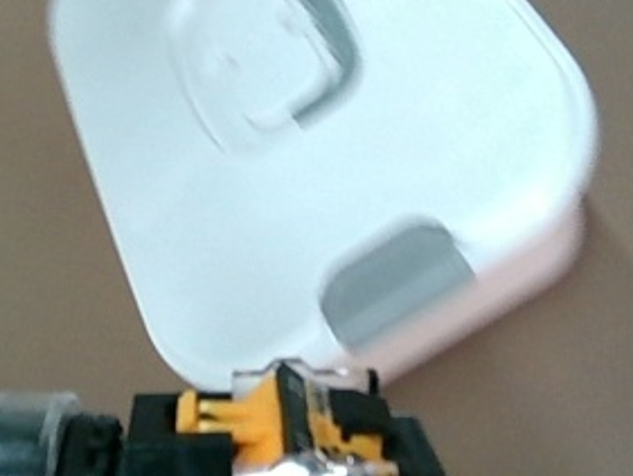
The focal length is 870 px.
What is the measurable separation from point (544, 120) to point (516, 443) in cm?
19.6

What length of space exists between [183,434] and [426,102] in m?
0.293

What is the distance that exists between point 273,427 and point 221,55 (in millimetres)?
352

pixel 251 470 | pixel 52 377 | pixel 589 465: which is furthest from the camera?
pixel 52 377

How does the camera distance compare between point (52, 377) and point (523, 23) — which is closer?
point (523, 23)

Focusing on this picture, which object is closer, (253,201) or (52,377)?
(253,201)

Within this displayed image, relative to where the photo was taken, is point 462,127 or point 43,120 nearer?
point 462,127

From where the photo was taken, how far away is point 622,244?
503 mm

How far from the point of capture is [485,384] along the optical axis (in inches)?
20.02

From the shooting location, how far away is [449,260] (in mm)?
375

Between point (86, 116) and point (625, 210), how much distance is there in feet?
1.019

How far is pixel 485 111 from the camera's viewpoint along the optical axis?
1.275ft

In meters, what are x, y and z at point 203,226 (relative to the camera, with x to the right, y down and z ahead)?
(-0.056, -0.006, 0.429)

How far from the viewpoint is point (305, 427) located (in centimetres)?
13.6

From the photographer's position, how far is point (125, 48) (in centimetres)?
49.3

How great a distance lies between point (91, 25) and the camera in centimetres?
51.1

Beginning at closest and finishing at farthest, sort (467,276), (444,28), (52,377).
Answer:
(467,276), (444,28), (52,377)

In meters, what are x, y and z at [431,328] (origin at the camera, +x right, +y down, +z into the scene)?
(0.054, 0.042, 0.430)

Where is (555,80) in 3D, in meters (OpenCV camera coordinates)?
(0.103, -0.069, 0.381)

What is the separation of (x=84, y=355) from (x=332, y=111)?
30.4cm

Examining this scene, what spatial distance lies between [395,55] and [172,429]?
31.1 centimetres

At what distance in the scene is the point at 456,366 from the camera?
518mm

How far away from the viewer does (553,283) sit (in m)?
0.511
